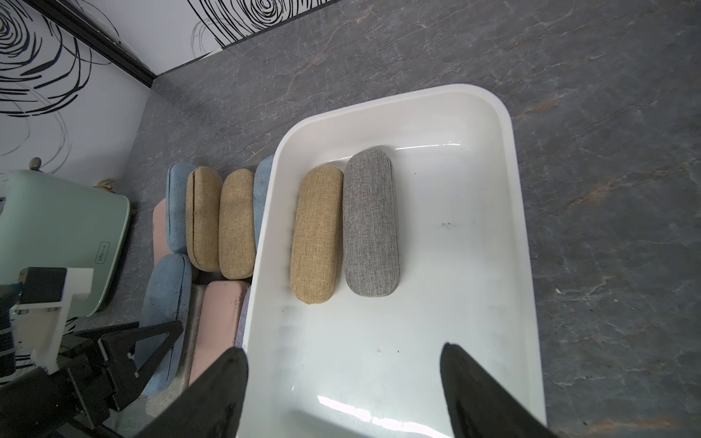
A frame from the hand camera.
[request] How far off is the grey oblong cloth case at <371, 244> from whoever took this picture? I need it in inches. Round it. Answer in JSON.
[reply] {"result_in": 10}
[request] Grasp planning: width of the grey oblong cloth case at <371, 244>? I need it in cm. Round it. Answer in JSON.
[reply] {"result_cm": 6}
